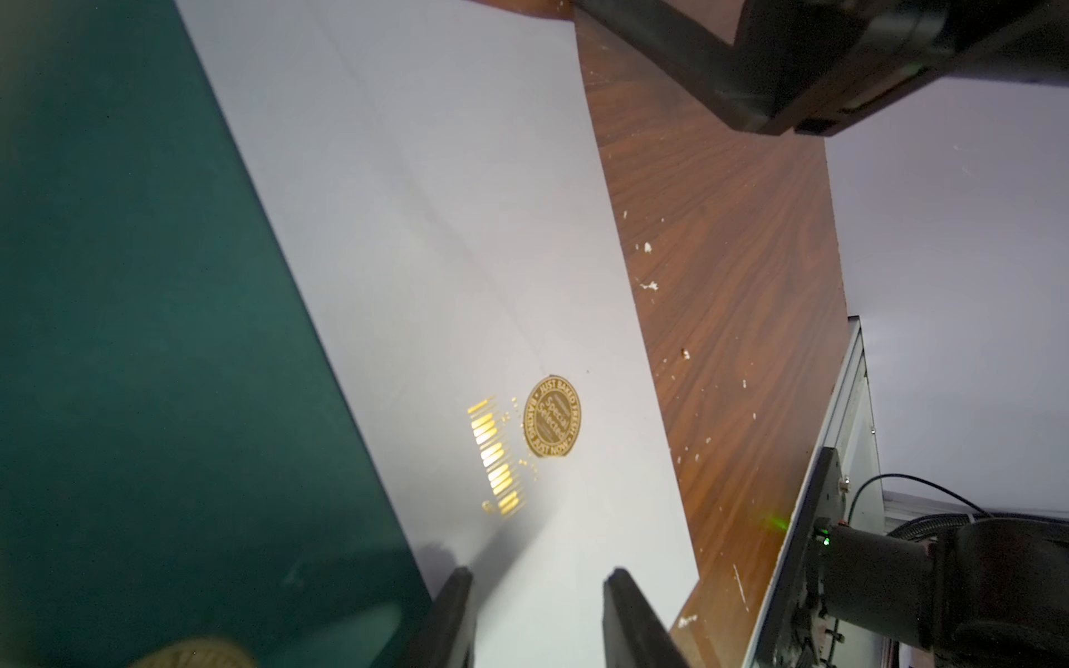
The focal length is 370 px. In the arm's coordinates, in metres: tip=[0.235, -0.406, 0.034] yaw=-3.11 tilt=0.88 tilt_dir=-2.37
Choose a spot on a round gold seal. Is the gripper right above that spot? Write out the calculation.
Round gold seal: at (551, 411)
Spot straight below the gripper: (500, 557)
Error right in the image ≈ 0.019 m
Error up in the image ≈ 0.037 m
Image right, in the arm's axes = (cos(yaw), sin(yaw)) = (cos(-3.11), sin(-3.11)) = (-1.000, -0.032)
Image up, in the arm's axes = (-sin(yaw), cos(yaw)) = (0.032, -1.000)
Move = error right * image right + error up * image up = 0.019 * (-1.000, -0.032) + 0.037 * (0.032, -1.000) = (-0.018, -0.038) m
New position = tip + move = (0.235, -0.406) + (-0.018, -0.038) = (0.217, -0.444) m
Distance to move = sqrt((-0.018)^2 + (-0.038)^2) = 0.042 m
Lined up (within 0.02 m)? 0.042 >= 0.02, so no
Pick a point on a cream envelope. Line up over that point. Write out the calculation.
Cream envelope: at (406, 114)
Spot straight below the gripper: (500, 557)
Error right in the image ≈ -0.032 m
Error up in the image ≈ 0.106 m
Image right, in the arm's axes = (cos(yaw), sin(yaw)) = (cos(-3.11), sin(-3.11)) = (-1.000, -0.032)
Image up, in the arm's axes = (-sin(yaw), cos(yaw)) = (0.032, -1.000)
Move = error right * image right + error up * image up = -0.032 * (-1.000, -0.032) + 0.106 * (0.032, -1.000) = (0.035, -0.105) m
New position = tip + move = (0.235, -0.406) + (0.035, -0.105) = (0.270, -0.511) m
Distance to move = sqrt(0.035^2 + (-0.105)^2) = 0.111 m
Lined up before moving (within 0.02 m)? 0.111 >= 0.02, so no
